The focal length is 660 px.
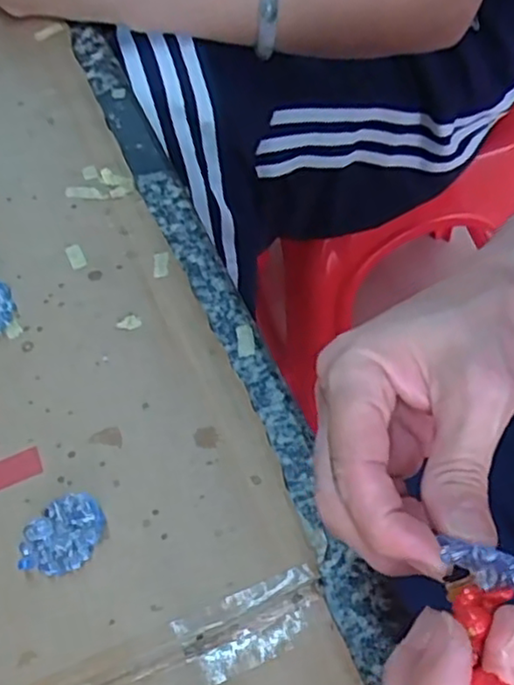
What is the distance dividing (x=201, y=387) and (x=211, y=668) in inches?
5.00

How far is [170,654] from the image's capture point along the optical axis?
245 mm

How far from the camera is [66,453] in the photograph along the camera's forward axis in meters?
0.302

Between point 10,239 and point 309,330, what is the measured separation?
521mm

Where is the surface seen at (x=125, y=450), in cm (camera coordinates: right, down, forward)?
(-5.9, 5.1, 30.0)

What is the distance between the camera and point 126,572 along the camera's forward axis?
0.267m

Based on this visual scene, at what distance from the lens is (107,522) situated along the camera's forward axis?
0.918ft

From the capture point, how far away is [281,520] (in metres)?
0.272

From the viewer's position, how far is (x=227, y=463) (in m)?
0.290

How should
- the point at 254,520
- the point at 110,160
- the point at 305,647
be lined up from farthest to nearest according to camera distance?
the point at 110,160
the point at 254,520
the point at 305,647

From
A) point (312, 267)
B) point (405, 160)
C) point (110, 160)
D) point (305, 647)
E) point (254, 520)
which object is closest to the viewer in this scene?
point (305, 647)

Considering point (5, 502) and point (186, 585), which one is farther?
point (5, 502)

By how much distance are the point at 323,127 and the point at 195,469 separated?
1.316 ft

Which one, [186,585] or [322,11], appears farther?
[322,11]

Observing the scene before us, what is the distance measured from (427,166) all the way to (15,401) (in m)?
0.486

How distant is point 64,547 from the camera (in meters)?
0.273

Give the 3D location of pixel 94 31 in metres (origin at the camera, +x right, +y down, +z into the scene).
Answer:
(-0.105, -0.197, 0.481)

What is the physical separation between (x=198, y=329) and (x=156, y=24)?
0.253m

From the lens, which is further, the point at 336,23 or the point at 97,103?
the point at 336,23

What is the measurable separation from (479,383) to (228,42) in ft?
1.250

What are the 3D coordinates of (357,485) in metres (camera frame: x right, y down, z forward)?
(0.030, 0.043, 0.191)

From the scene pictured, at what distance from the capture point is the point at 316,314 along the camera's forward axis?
0.845 m

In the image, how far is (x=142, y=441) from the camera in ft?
0.987
